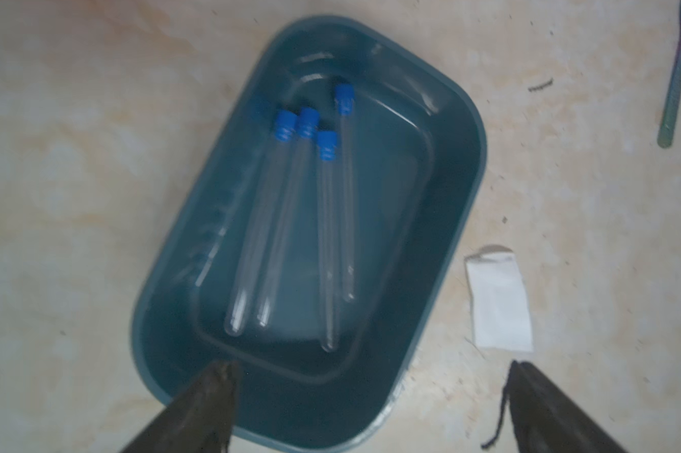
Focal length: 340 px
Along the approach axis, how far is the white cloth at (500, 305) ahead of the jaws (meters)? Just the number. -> 0.160
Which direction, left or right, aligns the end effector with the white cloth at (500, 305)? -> right
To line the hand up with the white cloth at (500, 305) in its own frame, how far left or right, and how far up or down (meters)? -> right 0.124; down 0.143
